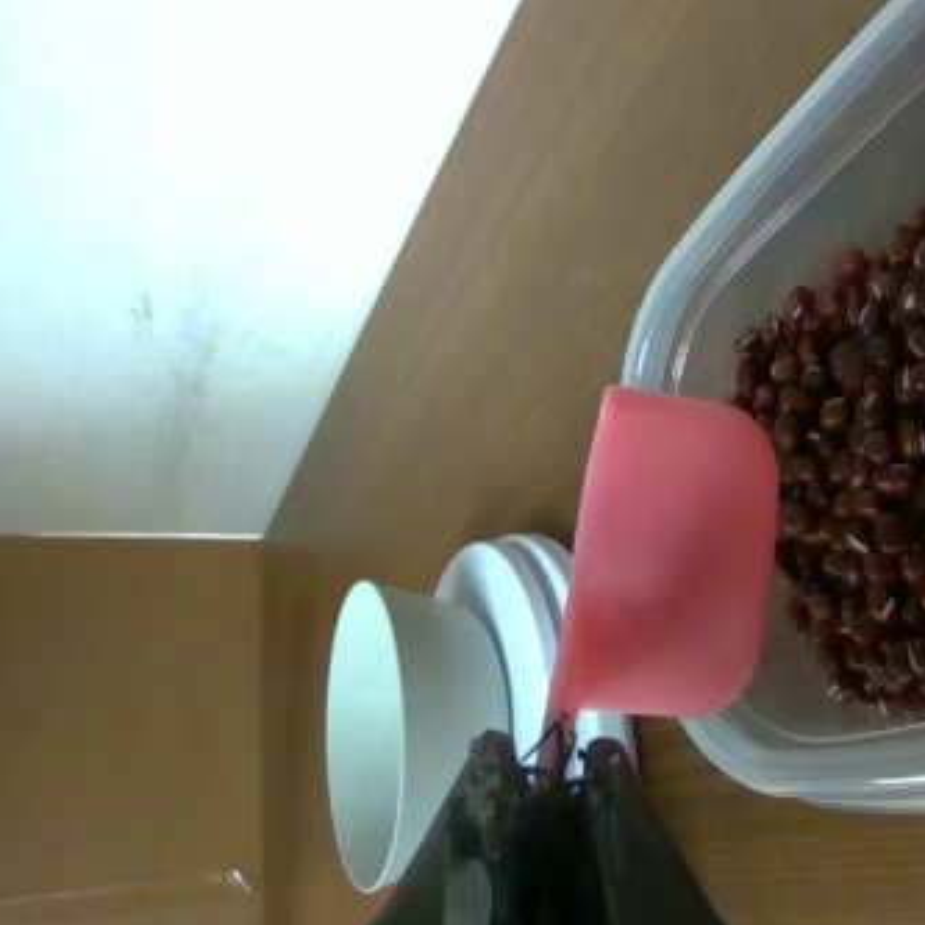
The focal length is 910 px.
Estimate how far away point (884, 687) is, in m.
0.17
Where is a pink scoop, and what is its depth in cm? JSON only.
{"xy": [670, 581], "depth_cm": 10.8}
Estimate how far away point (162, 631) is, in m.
1.11
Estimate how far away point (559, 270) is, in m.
0.43
